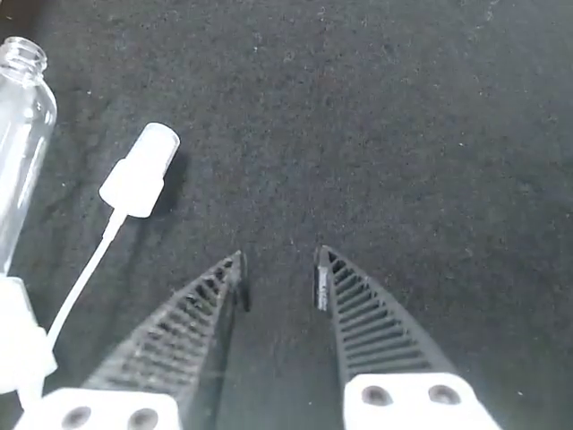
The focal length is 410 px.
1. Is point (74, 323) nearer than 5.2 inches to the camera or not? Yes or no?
No
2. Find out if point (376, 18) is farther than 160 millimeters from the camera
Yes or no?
Yes
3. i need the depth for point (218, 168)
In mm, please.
195 millimeters
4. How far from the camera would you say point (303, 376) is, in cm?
16.6 centimeters
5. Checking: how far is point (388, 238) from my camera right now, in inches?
7.4 inches
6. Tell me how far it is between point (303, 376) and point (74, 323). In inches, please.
3.8 inches
